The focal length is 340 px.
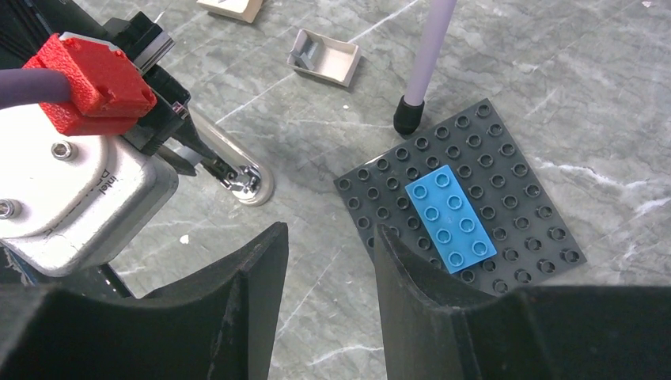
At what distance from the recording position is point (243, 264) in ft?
0.31

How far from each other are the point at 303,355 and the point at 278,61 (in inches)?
9.61

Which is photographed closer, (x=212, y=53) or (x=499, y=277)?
(x=499, y=277)

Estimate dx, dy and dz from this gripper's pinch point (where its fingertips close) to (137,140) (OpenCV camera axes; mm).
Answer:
(-53, -32, -52)

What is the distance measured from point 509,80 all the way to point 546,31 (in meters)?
0.04

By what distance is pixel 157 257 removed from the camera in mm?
308

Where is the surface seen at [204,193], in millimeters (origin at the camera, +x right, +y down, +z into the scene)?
(-121, 5, 302)

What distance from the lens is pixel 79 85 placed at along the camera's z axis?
2.97 inches

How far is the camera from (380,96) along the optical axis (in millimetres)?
272

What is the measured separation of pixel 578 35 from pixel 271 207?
26.3 centimetres

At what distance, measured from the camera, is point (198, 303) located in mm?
64

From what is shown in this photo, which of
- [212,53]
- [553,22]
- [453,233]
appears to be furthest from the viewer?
[212,53]

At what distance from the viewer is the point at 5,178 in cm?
8.7

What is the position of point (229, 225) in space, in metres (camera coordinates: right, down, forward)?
(-0.096, 0.031, 0.293)

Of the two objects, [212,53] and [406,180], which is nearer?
[406,180]

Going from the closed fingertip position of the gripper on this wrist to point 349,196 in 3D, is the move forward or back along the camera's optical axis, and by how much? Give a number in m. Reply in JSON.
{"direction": "forward", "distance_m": 0.113}

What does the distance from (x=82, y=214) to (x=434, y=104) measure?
23.2cm

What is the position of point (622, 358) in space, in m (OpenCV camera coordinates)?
(0.024, 0.015, 0.029)

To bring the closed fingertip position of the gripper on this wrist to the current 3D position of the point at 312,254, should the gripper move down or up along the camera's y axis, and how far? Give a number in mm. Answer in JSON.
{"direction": "down", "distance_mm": 34}

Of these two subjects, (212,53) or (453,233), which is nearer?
(453,233)

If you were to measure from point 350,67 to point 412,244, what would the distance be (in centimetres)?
14.2

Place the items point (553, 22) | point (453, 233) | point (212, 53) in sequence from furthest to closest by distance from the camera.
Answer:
1. point (212, 53)
2. point (553, 22)
3. point (453, 233)

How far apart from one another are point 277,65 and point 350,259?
6.93 inches

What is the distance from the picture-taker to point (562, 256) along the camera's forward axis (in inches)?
8.71

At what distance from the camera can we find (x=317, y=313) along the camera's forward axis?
268 mm

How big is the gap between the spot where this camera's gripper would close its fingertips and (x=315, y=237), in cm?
12.8

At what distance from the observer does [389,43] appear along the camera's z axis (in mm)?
274
